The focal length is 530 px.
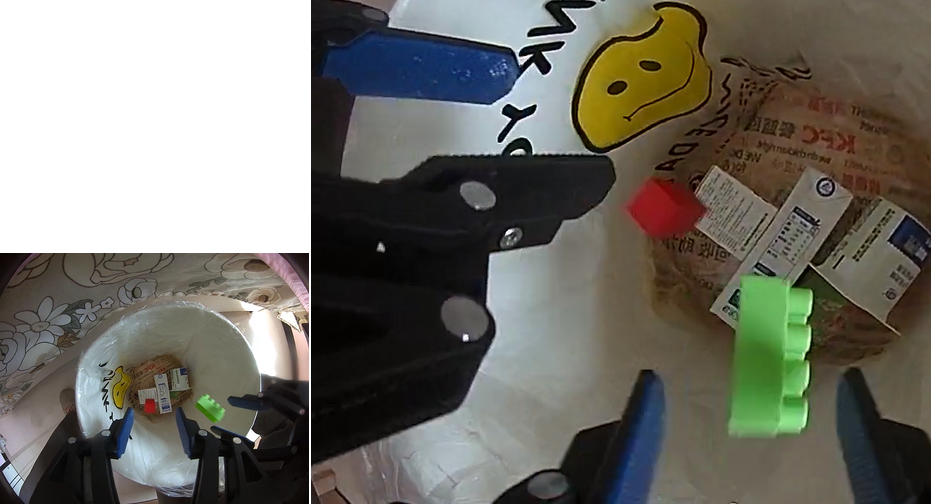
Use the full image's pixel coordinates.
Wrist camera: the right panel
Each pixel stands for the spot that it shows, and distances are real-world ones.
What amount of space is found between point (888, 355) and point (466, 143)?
0.257 meters

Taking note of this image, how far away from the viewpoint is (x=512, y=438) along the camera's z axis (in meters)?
0.188

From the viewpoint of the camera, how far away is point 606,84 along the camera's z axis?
0.263m

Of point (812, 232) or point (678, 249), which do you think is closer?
point (812, 232)

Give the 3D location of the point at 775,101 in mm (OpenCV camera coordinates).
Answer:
(99, -101, 332)

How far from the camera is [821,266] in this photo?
308mm

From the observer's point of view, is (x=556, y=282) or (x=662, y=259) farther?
(x=662, y=259)

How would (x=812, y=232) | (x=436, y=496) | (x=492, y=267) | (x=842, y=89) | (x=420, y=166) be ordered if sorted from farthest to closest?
(x=812, y=232), (x=842, y=89), (x=492, y=267), (x=436, y=496), (x=420, y=166)

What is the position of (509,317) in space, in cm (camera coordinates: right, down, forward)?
(-5.2, 2.9, 24.1)

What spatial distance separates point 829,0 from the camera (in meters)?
0.179

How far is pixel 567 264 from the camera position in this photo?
0.949 feet

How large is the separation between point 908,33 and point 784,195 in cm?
18.9

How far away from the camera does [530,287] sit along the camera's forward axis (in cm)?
26.1

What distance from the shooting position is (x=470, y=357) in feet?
0.223

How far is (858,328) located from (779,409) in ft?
0.696

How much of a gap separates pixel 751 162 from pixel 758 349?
0.800ft

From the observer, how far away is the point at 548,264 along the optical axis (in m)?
0.277
